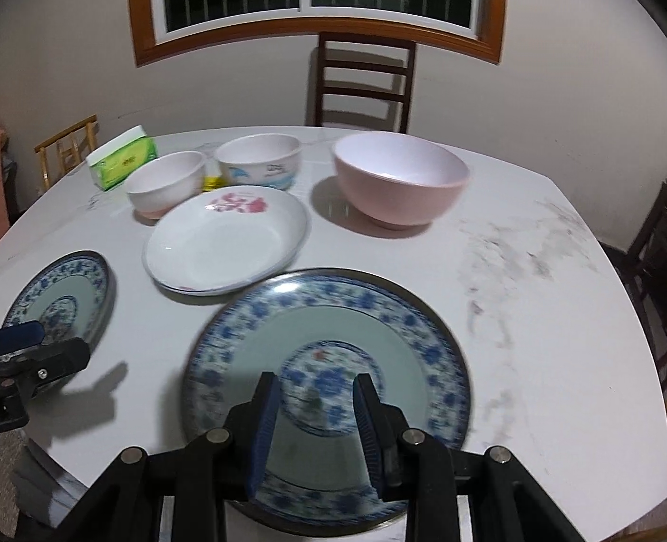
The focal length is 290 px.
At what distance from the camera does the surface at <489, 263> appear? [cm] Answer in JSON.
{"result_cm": 30.1}
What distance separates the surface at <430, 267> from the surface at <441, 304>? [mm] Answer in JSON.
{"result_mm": 48}
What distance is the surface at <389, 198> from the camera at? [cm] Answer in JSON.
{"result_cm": 26.3}
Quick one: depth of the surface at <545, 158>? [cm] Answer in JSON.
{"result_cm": 104.0}
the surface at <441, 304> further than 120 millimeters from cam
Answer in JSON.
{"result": true}
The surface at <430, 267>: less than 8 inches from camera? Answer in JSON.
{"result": false}
